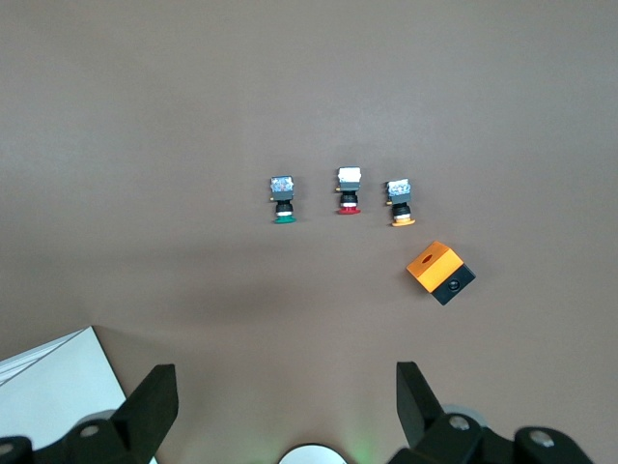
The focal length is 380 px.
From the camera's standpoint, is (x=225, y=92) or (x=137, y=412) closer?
(x=137, y=412)

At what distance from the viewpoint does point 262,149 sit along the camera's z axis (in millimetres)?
642

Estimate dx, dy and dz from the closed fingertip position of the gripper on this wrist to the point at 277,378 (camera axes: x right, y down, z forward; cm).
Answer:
(-5.3, 21.5, 54.4)

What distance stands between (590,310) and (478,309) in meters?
0.21

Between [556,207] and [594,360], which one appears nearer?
[556,207]

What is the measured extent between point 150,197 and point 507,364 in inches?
28.56

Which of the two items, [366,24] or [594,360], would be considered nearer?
[366,24]

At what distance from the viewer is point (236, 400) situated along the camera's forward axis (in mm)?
715

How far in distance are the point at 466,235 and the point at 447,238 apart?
0.04 m

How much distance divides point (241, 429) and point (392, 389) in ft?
0.99

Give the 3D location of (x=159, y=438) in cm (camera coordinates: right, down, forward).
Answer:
(-5.4, 7.3, 13.2)

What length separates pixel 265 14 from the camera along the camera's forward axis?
60.7 cm

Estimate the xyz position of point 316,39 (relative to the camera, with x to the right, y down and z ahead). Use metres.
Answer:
(0.008, -0.320, 0.612)

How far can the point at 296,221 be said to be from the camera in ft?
2.17

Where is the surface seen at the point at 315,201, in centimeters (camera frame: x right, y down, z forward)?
(0.7, -5.6, 65.5)

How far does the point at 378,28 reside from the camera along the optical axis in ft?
2.00

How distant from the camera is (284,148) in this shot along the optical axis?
0.64 meters

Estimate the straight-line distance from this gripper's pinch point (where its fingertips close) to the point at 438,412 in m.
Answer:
0.07

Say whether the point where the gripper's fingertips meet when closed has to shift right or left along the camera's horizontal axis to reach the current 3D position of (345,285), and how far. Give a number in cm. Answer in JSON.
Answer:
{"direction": "right", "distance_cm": 7.2}

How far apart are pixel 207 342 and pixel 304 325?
18.6 cm

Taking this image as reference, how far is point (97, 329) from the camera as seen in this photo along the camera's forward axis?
693 millimetres

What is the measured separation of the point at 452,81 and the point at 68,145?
66.6 centimetres

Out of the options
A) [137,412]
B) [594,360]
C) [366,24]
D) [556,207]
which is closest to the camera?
[137,412]

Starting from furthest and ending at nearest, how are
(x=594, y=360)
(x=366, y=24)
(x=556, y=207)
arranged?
1. (x=594, y=360)
2. (x=556, y=207)
3. (x=366, y=24)

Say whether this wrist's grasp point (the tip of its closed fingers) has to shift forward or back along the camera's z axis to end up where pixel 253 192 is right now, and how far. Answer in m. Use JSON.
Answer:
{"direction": "forward", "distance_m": 0.490}

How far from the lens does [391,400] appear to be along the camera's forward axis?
2.337ft

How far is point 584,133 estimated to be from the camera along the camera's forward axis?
632mm
